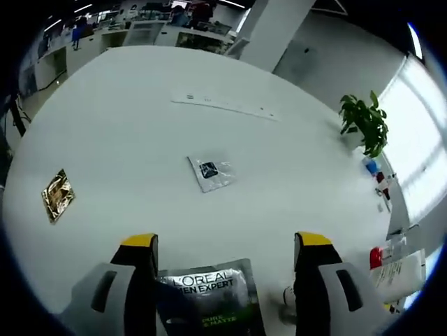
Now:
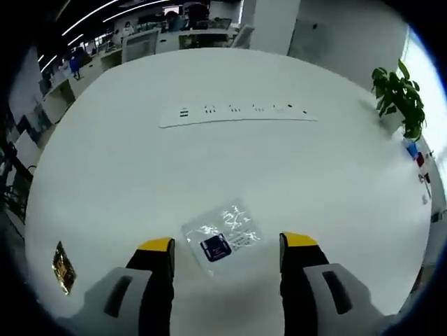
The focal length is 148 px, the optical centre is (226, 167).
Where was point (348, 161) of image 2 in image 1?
[302, 151]
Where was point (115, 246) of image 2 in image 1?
[129, 170]
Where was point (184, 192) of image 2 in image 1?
[190, 140]
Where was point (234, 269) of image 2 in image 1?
[221, 191]
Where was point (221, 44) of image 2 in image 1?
[215, 49]
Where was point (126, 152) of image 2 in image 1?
[145, 111]
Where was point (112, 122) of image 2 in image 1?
[128, 89]
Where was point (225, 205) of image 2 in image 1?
[216, 152]
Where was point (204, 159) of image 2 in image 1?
[204, 126]
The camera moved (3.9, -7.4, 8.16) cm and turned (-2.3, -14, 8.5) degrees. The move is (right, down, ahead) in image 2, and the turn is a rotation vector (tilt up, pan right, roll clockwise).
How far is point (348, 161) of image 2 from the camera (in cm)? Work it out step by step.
Match in image 1: (302, 151)
Lens distortion: too large to triangulate
Depth: about 19.7 cm
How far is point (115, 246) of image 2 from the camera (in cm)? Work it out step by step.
Match in image 1: (129, 170)
Lens distortion: too large to triangulate
Depth: about 11.2 cm
